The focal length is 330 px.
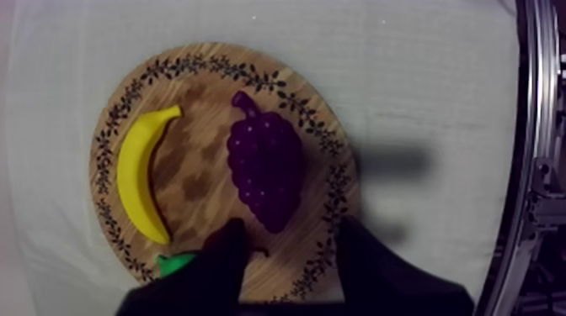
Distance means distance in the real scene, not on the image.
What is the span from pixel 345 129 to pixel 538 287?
34.4cm

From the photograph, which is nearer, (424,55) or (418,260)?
(424,55)

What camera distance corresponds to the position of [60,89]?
0.37 m

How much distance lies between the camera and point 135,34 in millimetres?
337

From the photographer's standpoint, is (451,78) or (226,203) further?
(226,203)

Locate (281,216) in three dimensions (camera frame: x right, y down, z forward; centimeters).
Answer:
(-0.1, 5.3, 30.6)

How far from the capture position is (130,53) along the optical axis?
1.120ft

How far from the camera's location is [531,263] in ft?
1.02

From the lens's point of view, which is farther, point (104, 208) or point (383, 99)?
point (104, 208)

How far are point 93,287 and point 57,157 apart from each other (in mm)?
206

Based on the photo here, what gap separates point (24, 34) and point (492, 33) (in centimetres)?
64.4

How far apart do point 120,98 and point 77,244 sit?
24.0cm

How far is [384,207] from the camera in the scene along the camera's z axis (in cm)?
31.7

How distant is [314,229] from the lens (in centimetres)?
32.7

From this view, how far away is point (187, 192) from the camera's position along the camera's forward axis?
35.4cm

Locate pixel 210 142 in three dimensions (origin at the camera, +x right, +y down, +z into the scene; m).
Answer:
(-0.076, -0.019, 0.339)

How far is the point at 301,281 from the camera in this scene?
0.34 m
